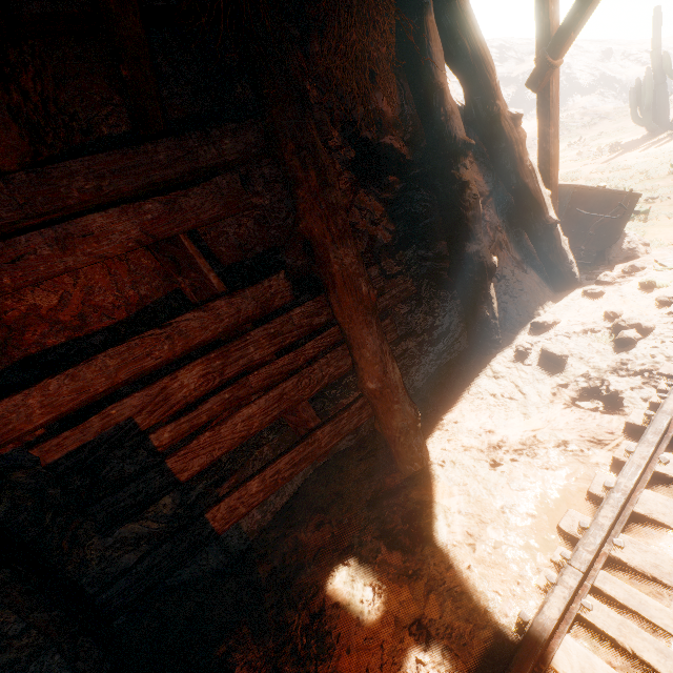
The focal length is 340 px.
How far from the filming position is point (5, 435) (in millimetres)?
1782

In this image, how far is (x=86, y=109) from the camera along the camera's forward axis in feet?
6.52

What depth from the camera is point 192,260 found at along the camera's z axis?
2.24 meters

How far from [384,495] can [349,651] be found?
118 centimetres

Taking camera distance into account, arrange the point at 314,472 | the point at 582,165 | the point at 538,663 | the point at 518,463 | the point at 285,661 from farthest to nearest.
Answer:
1. the point at 582,165
2. the point at 314,472
3. the point at 518,463
4. the point at 285,661
5. the point at 538,663

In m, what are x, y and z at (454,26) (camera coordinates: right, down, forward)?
(1.15, -3.00, 3.26)

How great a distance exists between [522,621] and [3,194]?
145 inches

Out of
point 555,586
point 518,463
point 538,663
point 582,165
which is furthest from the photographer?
point 582,165

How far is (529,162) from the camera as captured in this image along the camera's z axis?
4121 millimetres

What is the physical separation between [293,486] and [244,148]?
3307 millimetres

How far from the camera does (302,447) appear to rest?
9.12 ft

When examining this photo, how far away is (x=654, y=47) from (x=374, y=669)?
89.4 feet

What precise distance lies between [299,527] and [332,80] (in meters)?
3.66

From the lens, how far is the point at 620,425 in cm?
297

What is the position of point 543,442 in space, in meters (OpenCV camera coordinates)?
(1.87, 0.96, 3.05)

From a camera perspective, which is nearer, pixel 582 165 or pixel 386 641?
pixel 386 641

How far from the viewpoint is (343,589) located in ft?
8.24

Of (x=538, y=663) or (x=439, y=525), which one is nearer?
(x=538, y=663)

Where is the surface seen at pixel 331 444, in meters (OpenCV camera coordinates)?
(-0.04, 0.94, 2.94)

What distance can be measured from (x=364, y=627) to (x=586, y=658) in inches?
49.0

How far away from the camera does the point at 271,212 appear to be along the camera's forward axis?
2.84 m

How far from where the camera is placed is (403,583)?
2.34 meters

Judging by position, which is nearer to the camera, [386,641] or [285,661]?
[386,641]
